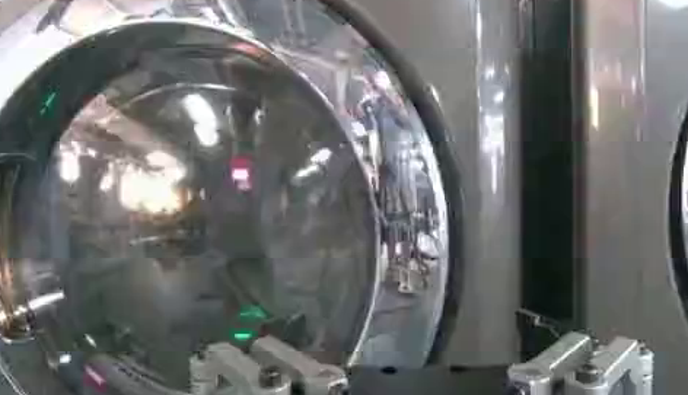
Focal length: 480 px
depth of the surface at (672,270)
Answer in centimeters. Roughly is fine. 38
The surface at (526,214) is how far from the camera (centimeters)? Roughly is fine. 47
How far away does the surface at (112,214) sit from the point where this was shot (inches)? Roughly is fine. 23
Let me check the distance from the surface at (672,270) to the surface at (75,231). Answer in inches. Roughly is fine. 25
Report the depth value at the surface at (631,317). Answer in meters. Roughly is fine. 0.39
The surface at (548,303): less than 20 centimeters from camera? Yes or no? no
